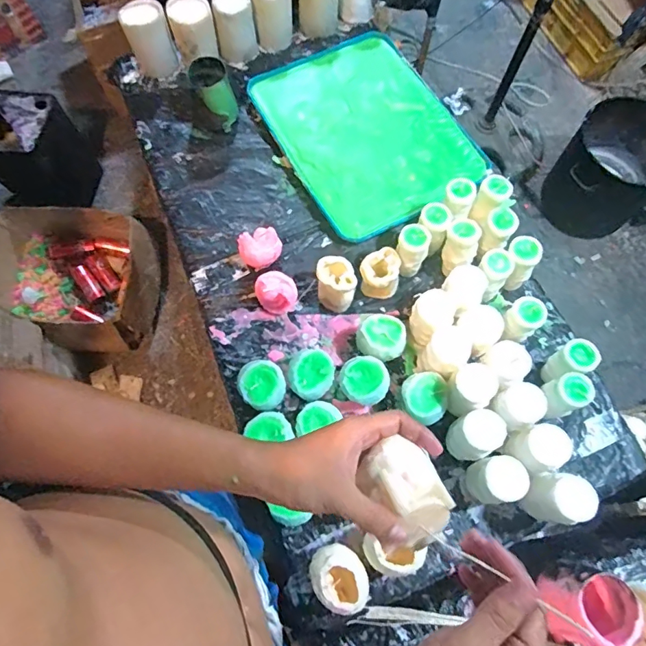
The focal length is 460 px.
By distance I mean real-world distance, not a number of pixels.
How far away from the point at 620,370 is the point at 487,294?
1.049 meters

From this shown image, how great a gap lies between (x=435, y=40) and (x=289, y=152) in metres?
1.403

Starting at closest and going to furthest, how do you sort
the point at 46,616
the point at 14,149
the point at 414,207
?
the point at 46,616 → the point at 414,207 → the point at 14,149

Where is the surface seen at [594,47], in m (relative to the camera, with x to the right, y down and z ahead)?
(1.082, -1.099, 1.829)

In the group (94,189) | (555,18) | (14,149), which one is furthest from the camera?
(555,18)

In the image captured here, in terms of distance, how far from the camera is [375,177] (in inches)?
34.89

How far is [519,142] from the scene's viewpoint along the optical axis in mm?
1733

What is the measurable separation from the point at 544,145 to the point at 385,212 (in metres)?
1.192

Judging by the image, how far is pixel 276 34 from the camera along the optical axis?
3.285 feet

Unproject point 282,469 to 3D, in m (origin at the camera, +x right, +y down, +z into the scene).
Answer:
(-0.032, 0.115, 0.360)

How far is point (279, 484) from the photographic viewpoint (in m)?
0.357

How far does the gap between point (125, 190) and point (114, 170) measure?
0.256ft

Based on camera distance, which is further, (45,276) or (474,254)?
(45,276)

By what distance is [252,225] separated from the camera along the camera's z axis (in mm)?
855

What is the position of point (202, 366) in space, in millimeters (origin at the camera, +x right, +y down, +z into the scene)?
(-380, 138, 1449)

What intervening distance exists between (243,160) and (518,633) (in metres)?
0.850

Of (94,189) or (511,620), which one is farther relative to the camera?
(94,189)

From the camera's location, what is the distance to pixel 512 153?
166.6 cm

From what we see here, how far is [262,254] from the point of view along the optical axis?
2.586ft

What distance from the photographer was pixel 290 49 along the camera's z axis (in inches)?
39.89

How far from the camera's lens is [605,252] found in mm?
1608

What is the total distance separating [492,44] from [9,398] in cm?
223.5

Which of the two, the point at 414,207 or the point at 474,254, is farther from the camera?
the point at 414,207
